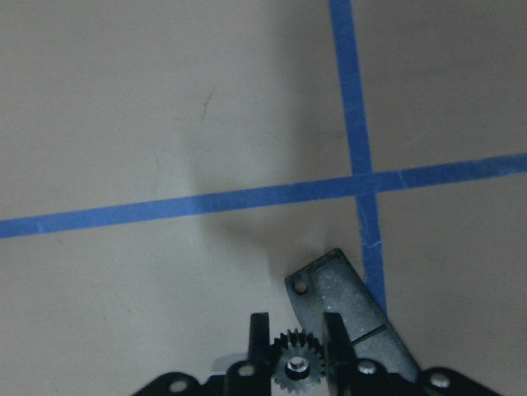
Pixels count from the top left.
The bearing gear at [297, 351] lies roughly 7 mm from the fingertips.
